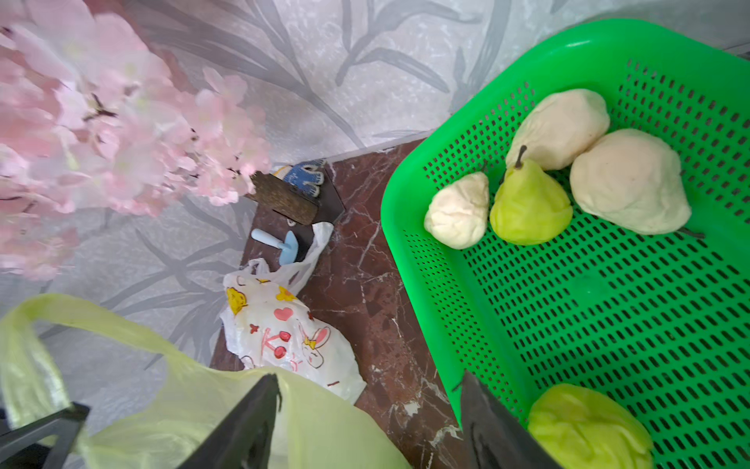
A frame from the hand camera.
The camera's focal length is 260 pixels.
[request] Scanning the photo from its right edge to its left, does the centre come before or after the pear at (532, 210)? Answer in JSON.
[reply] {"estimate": "after"}
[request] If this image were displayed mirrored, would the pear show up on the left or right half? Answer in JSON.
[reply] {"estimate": "left"}
